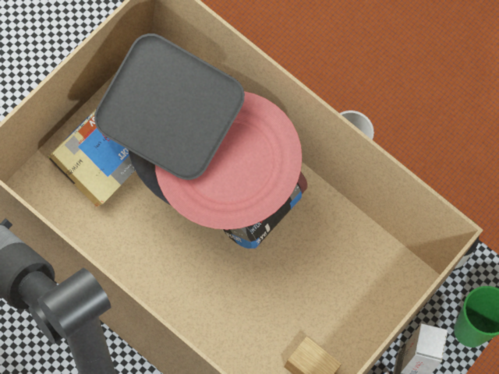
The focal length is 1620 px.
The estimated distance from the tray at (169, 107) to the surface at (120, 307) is 0.30 m.
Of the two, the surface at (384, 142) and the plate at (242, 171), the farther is the surface at (384, 142).
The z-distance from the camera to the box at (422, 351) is 2.22 m.
